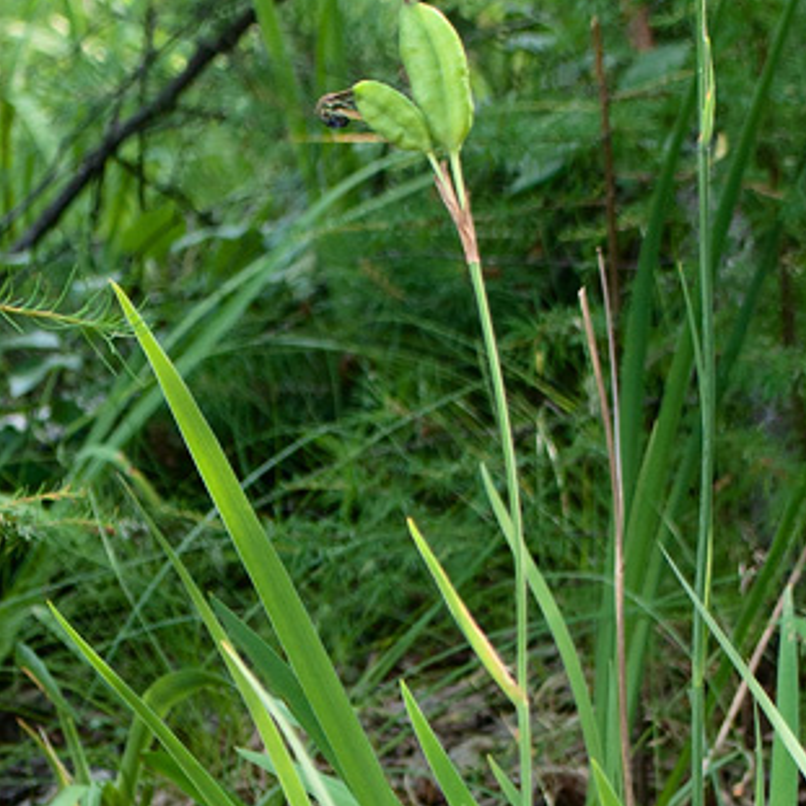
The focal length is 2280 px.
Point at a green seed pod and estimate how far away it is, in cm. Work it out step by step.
Pixel: (436, 73)
Opposite edges: (418, 3), (457, 151)
Size in pixels = sqrt((457 - 418)^2 + (151 - 3)^2) = 153 px
True size: about 4.5 cm
Distance = focal length * true size / size in pixels = 2280 * 4.5 / 153 = 67.1 cm
